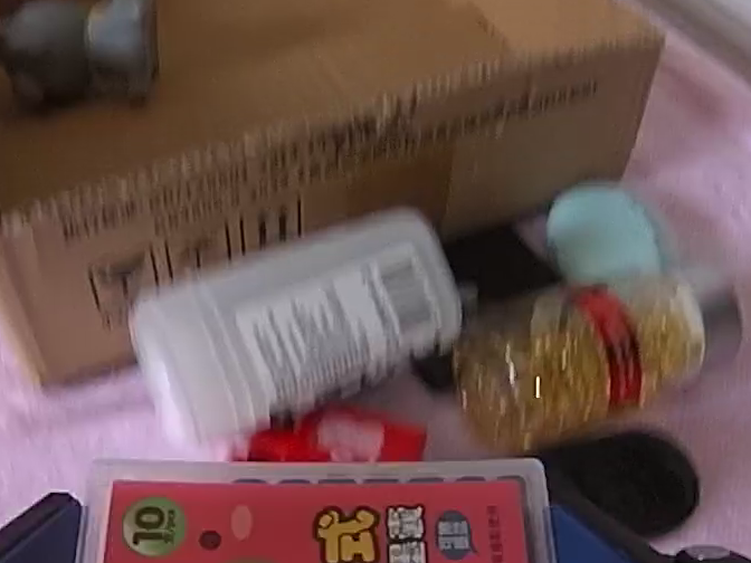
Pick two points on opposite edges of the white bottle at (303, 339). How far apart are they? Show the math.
Real size ≈ 4.2 cm
Edge pixels: (270, 250), (326, 398)
Size in the image = √((326 - 270)² + (398 - 250)²) = 158 px
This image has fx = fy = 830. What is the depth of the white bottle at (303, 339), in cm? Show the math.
Distance from the camera = focal length × real size / size in the image = 830 × 4.2 / 158 = 22.1 cm
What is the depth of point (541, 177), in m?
0.299
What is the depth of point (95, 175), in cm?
30.6
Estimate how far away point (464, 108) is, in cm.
25.5
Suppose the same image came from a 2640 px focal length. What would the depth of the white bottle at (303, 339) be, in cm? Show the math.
Distance from the camera = focal length × real size / size in the image = 2640 × 4.2 / 158 = 70.2 cm
